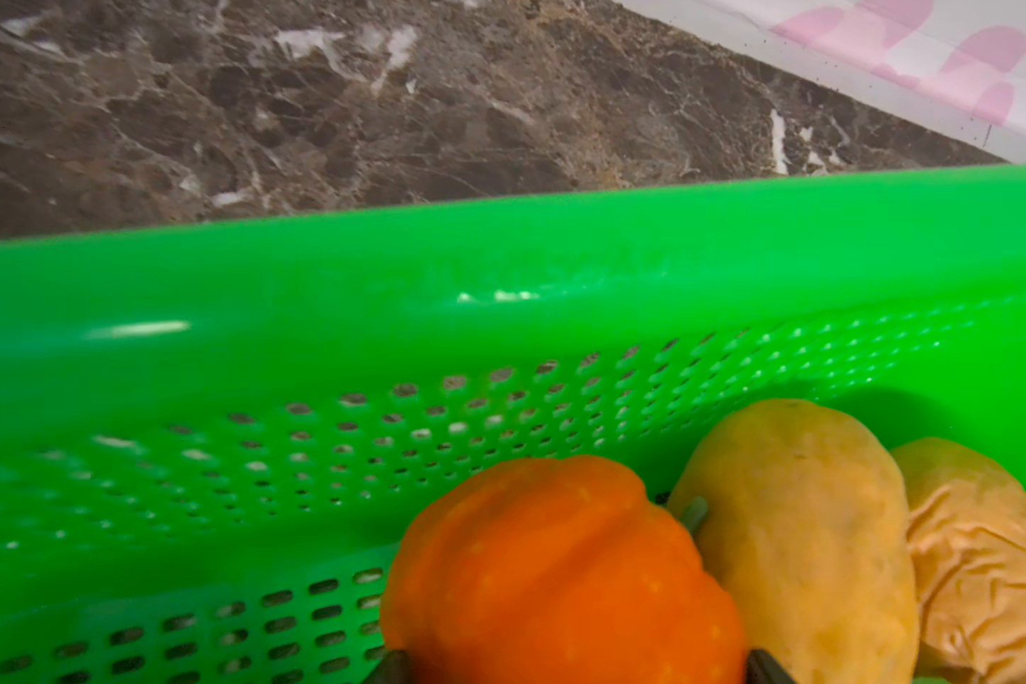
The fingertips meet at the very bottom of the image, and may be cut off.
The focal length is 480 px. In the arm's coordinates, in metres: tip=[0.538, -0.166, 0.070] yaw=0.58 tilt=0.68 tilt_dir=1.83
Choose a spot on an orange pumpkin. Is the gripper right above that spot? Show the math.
Orange pumpkin: at (567, 643)
Going straight down, the gripper lands at: (569, 679)
Gap right in the picture ~ -0.005 m
Gap up in the picture ~ 0.012 m
Picture right, in the arm's axes = (cos(yaw), sin(yaw)) = (cos(0.58), sin(0.58)) = (0.836, 0.548)
Picture up, in the arm's axes = (-sin(yaw), cos(yaw)) = (-0.548, 0.836)
Move = gap right * picture right + gap up * picture up = -0.005 * (0.836, 0.548) + 0.012 * (-0.548, 0.836) = (-0.011, 0.007) m
Target = tip + move = (0.538, -0.166) + (-0.011, 0.007) = (0.527, -0.159) m
Distance to move = sqrt((-0.011)**2 + 0.007**2) = 0.013 m
Lined up (within 0.02 m)? 0.013 < 0.02, so yes
